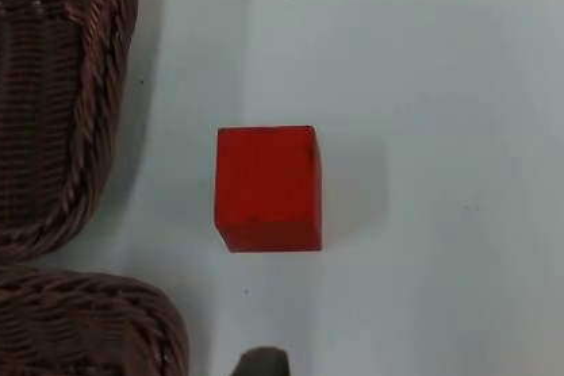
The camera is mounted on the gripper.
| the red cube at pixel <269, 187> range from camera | 39 cm. |
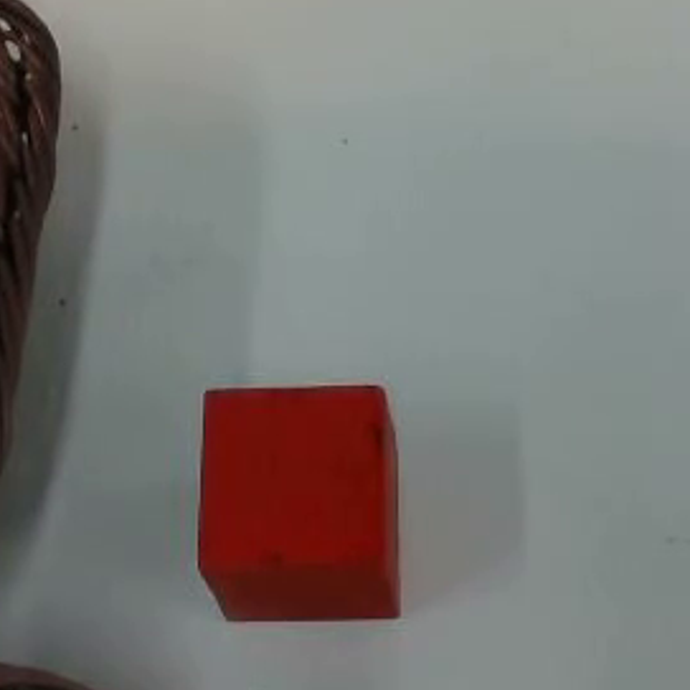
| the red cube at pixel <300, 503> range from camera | 39 cm. |
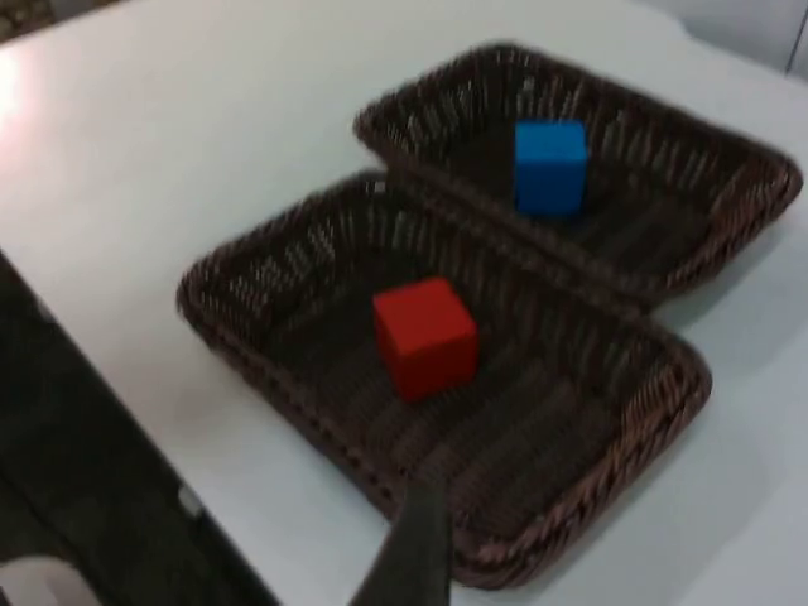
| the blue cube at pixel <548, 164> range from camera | 55 cm. |
